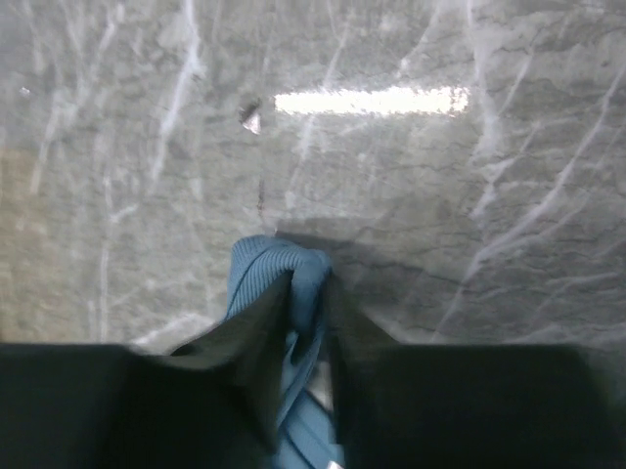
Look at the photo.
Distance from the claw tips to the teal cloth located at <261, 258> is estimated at 2 centimetres.
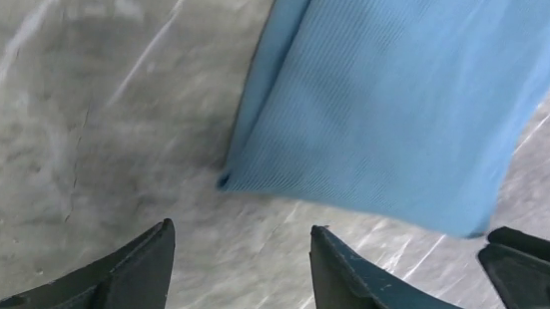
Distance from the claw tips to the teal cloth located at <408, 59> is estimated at 11 centimetres.
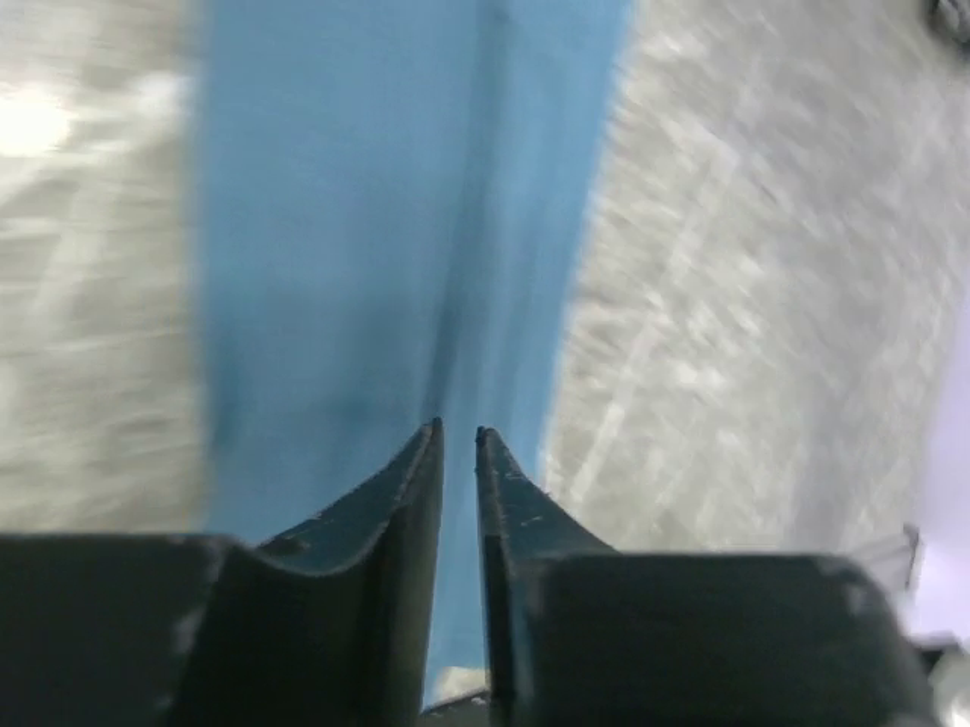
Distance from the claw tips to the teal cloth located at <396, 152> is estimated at 14 centimetres.
